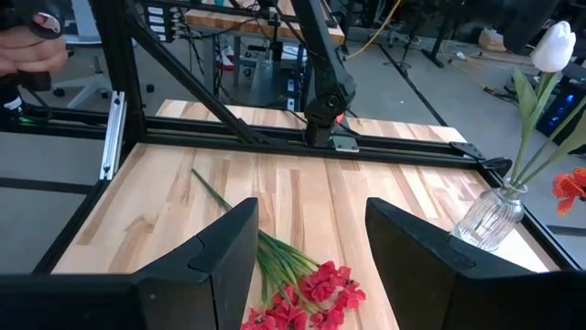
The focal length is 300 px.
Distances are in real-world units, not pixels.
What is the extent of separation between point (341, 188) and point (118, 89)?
16.98 inches

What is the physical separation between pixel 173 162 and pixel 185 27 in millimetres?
1211

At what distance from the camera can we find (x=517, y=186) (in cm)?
40.2

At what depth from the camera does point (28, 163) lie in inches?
60.45

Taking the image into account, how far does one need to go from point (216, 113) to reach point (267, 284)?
32.3 cm

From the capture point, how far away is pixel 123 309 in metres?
0.034

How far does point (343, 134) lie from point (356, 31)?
3.718m

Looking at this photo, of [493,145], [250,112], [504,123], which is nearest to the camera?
[250,112]

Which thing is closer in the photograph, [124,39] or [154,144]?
[124,39]

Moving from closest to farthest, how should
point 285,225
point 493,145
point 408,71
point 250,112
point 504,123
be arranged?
point 285,225
point 250,112
point 493,145
point 504,123
point 408,71

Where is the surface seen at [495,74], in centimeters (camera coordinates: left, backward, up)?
(-275.7, -396.6, 116.4)

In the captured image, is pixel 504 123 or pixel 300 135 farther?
pixel 504 123

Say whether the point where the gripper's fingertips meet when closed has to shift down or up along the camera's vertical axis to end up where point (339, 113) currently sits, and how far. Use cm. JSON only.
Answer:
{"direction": "up", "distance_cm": 10.7}

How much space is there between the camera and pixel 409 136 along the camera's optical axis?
731mm

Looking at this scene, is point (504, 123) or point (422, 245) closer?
point (422, 245)

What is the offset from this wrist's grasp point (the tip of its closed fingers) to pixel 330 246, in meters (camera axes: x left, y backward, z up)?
(-0.048, -0.333, -0.108)

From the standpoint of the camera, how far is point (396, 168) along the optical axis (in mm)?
621

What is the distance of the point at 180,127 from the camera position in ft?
2.020

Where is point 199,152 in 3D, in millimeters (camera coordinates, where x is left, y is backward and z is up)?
(180, -579, 17)

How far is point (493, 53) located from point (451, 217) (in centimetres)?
503.9

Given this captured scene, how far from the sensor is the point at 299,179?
555 mm

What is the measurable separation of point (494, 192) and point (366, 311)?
25.3 centimetres

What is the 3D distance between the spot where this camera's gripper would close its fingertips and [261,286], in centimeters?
30.6

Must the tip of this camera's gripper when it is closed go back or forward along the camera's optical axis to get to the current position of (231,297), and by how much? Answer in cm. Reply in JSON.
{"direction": "back", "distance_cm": 3.7}

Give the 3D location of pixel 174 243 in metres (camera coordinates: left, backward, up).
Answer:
(0.163, -0.412, -0.114)

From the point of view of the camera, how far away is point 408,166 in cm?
63.3

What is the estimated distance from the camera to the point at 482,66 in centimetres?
420.8
